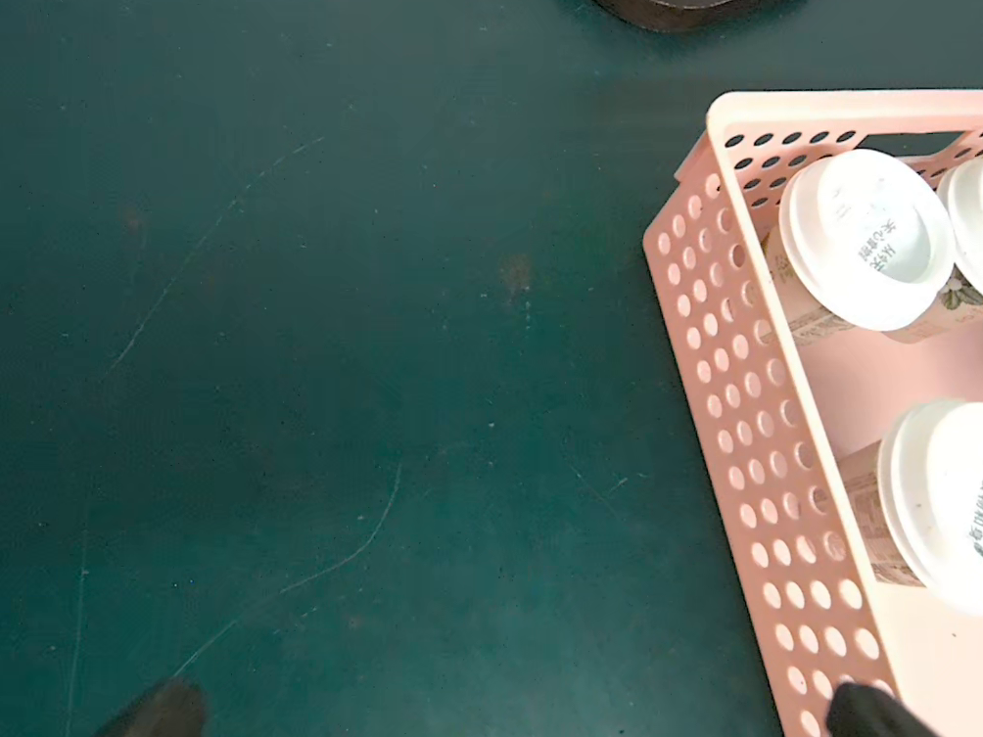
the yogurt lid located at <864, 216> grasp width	6.8 cm
